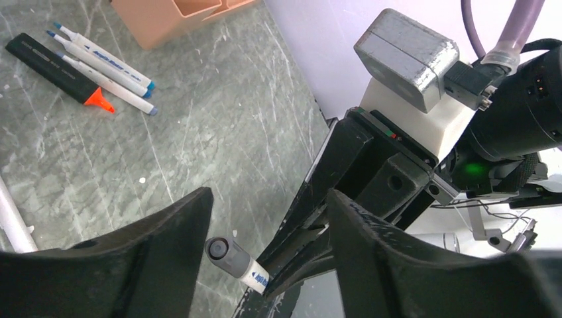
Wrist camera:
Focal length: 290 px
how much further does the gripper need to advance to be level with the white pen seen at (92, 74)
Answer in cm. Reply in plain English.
Along the gripper's pointing direction, the white pen seen at (92, 74) lies ahead of the fingertips by 18.3 cm.

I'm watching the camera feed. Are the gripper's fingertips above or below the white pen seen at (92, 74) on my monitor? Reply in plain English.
In the image, the gripper's fingertips are below the white pen seen at (92, 74).

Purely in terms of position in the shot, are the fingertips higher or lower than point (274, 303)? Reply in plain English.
The fingertips are higher in the shot.

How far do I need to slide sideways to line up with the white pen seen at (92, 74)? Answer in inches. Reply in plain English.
Centering the tool tip on the white pen seen at (92, 74) calls for a sideways translation of 7.8 in left.

